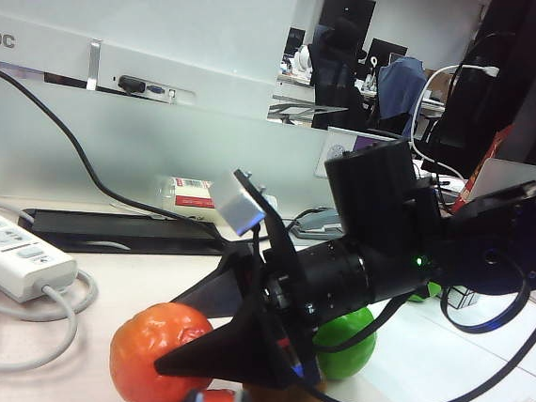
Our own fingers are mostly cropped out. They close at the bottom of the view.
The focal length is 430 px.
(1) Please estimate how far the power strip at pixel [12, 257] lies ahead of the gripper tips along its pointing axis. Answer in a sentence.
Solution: Depth-wise, along the approach, the power strip at pixel [12, 257] lies in front of the fingers by 27.0 centimeters.
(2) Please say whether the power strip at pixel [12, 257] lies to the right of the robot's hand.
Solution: nope
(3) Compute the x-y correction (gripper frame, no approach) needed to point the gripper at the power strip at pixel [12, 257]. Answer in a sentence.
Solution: To line the gripper up with the power strip at pixel [12, 257] in its own frame, it should move 22.4 centimeters to the left and 14.0 centimeters down.
